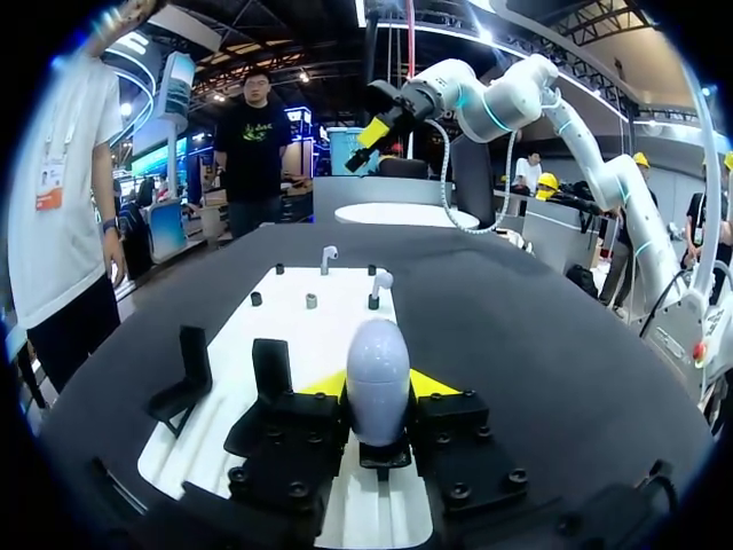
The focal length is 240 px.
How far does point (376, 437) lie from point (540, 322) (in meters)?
0.223

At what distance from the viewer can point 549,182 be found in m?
1.544

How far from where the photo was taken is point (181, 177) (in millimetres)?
3918

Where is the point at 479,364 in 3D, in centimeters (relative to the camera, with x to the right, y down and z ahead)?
(7.6, 6.3, 16.1)

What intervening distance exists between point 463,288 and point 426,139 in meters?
5.679

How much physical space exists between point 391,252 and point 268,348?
325mm

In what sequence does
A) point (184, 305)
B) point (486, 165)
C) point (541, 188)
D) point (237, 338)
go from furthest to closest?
point (541, 188), point (486, 165), point (184, 305), point (237, 338)

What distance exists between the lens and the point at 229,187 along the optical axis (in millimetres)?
1213

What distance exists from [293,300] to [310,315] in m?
0.037

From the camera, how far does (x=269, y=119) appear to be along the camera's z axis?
3.717 ft

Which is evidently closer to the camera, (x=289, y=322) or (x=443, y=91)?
(x=289, y=322)

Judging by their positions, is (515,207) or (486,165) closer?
(486,165)

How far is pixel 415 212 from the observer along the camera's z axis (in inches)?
41.04

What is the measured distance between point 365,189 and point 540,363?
1.294 meters

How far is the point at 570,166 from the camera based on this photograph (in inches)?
142.11

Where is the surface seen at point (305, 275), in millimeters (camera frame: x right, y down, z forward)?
(-91, -6, 294)

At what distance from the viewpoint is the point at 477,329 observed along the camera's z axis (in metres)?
0.205

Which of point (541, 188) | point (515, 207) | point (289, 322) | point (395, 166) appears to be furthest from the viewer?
point (515, 207)

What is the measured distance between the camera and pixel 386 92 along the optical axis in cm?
29.7

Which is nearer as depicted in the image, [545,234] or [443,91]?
[443,91]

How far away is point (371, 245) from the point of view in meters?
0.448

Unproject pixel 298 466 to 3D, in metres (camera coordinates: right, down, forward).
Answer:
(-0.022, 0.051, 0.048)

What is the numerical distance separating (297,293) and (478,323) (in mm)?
187
